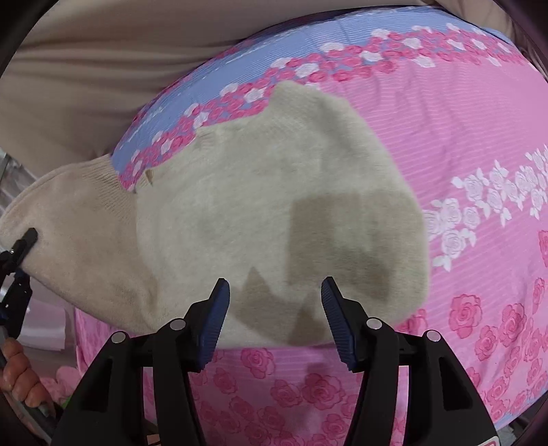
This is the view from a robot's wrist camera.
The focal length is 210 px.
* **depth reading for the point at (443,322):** 118 mm
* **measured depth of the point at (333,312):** 95 mm
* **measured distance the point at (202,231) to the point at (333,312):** 167 mm
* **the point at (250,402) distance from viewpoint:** 167 mm
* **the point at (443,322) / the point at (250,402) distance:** 199 mm
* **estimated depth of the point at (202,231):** 218 mm
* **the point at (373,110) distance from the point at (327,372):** 265 mm
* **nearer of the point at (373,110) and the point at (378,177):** the point at (378,177)
